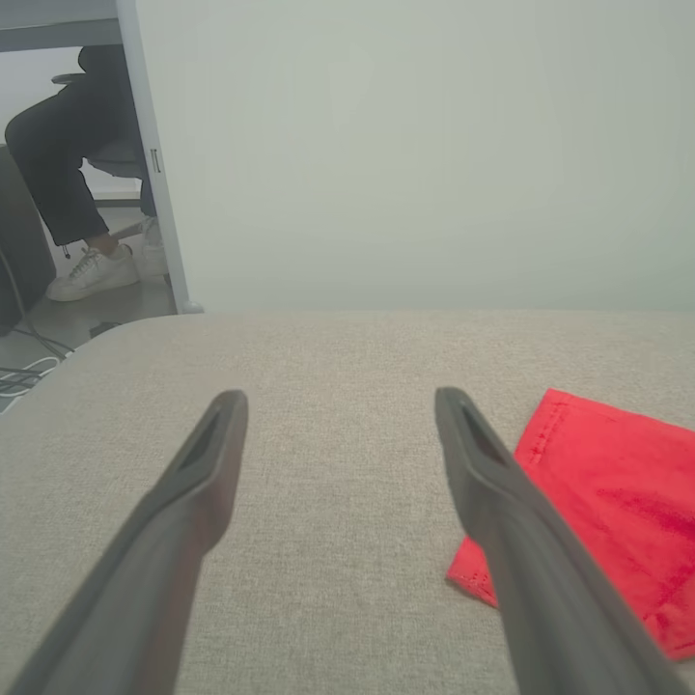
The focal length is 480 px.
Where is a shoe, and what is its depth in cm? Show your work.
Location: (102, 271)
Edges: (50, 283), (132, 259)
Apparent size = sqrt((132 - 50)^2 + (283 - 259)^2) = 85 px
Actual size: about 27.7 cm
Depth = focal length * actual size / apparent size = 480 * 27.7 / 85 = 156.4 cm
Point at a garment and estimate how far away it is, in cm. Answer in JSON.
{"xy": [81, 119], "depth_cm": 138.3}
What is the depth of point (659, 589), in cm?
22.6
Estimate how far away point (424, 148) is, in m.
0.721
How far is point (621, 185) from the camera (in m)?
0.725
